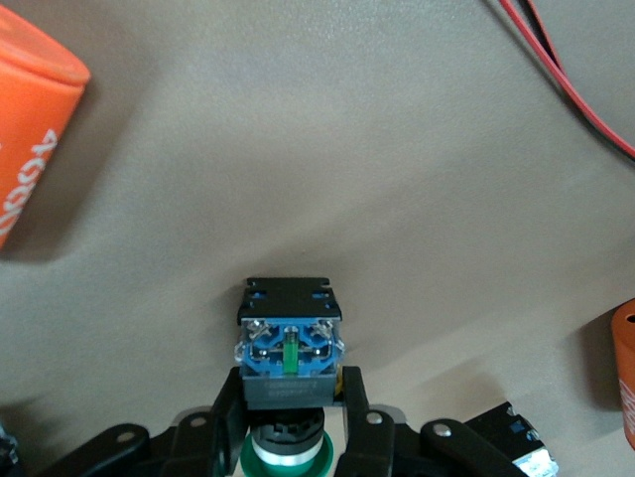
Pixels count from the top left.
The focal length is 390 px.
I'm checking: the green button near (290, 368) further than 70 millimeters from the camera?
Yes

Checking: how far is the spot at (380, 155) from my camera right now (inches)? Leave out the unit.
5.5

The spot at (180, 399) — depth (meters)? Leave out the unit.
0.164

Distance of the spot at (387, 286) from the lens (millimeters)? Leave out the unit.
160

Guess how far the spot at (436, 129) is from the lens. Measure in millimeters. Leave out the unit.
138

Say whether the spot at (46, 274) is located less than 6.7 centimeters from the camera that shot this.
No

